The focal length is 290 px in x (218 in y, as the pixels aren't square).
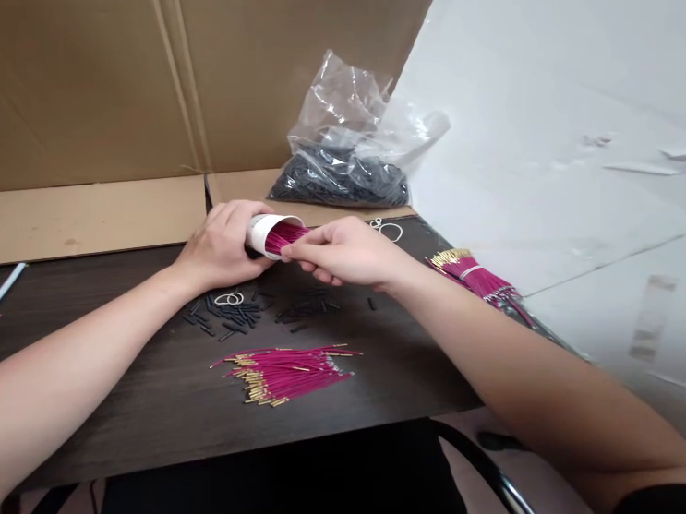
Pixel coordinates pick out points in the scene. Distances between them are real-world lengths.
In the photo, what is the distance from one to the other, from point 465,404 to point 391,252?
21.4cm

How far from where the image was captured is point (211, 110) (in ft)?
1.26

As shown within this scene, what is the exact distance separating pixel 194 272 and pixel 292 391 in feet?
0.61

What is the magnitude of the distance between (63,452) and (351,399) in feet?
0.84

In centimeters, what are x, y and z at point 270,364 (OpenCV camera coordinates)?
(-7.3, 14.3, 29.1)

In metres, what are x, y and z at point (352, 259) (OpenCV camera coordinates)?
(0.007, 0.003, 0.268)

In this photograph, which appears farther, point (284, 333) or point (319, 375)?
point (284, 333)

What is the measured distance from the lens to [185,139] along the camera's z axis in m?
0.41

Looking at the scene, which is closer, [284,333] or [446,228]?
[284,333]

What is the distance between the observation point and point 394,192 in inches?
18.90

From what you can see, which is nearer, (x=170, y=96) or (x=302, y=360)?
(x=302, y=360)

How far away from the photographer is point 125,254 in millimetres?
344

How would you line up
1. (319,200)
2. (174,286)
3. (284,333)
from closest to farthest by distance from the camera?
(174,286)
(284,333)
(319,200)

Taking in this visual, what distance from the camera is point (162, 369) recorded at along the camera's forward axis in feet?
0.89

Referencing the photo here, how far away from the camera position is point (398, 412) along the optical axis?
30.3 cm

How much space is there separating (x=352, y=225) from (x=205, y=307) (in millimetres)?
211

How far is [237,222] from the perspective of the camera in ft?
1.01

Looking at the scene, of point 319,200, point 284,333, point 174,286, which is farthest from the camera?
point 319,200

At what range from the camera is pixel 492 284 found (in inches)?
15.92

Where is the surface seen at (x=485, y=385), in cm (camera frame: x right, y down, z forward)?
(11.8, 14.6, 29.4)

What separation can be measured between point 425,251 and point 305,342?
27.0cm

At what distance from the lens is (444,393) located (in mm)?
327

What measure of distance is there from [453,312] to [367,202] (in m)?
0.27
